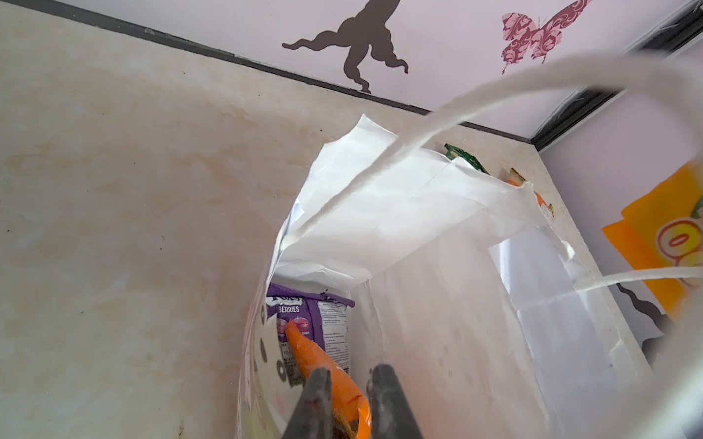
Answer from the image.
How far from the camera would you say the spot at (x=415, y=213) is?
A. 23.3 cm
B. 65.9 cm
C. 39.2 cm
A.
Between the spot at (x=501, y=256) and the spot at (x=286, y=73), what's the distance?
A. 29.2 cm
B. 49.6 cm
B.
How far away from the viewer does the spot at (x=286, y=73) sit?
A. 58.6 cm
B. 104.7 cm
A.
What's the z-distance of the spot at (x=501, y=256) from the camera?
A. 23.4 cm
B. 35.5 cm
A.
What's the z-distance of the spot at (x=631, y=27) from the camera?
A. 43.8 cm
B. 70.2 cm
B.
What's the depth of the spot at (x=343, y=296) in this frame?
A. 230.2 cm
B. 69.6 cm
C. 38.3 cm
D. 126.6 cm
C.
